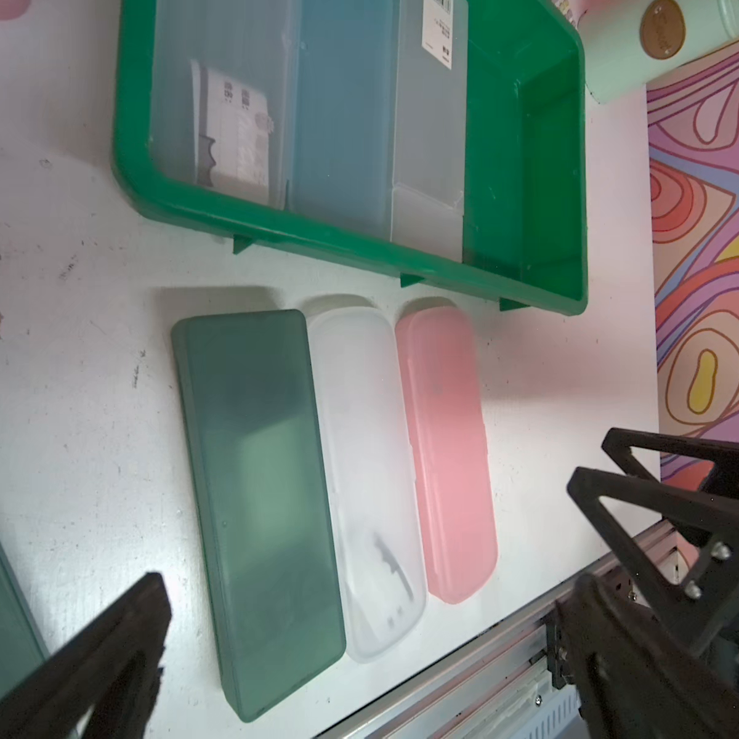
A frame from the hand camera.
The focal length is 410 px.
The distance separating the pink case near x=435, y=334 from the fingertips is 23.9 cm.
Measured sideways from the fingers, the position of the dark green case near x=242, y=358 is 6.3 cm to the left.
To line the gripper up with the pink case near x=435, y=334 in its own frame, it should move 5.4 cm to the right and 3.7 cm down.
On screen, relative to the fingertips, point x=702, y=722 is lower.
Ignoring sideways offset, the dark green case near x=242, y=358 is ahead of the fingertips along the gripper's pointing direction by 13.0 cm.
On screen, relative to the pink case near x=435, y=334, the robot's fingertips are lower.
